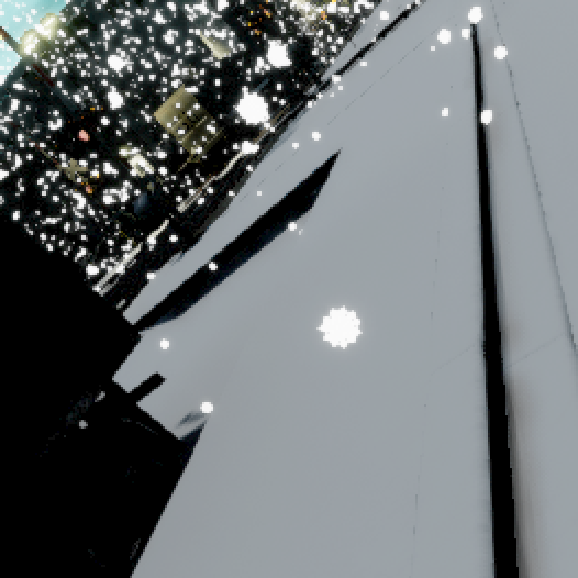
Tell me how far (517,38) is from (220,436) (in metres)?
8.18

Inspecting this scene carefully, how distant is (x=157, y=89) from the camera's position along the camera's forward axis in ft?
205

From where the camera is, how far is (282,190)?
15.2 m

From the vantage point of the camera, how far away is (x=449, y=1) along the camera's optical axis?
23757 mm

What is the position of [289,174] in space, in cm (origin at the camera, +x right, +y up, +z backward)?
(13, 233, -1647)

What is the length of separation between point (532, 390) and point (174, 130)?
4170 centimetres

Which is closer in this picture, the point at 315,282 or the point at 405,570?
the point at 405,570

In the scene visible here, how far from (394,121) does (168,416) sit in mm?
5559

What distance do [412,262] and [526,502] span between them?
9.94 ft

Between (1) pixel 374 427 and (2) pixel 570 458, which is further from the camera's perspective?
(1) pixel 374 427

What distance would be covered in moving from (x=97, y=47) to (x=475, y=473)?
244 ft

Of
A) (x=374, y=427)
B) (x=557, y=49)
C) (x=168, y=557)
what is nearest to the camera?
(x=374, y=427)

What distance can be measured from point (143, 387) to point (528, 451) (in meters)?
5.64

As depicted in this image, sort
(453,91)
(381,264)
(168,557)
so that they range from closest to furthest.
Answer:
(168,557), (381,264), (453,91)

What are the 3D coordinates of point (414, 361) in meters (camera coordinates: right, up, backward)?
(0.72, -0.41, -4.01)

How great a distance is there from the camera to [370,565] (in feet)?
9.00

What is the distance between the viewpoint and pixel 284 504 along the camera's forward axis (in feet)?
12.5

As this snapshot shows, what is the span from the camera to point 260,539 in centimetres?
370

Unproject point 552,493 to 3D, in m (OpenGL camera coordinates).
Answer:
(1.03, -0.79, -2.55)

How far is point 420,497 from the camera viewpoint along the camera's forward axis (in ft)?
9.20

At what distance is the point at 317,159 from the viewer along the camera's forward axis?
14879mm

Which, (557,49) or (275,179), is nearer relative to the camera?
(557,49)

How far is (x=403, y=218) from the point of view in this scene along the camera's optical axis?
263 inches
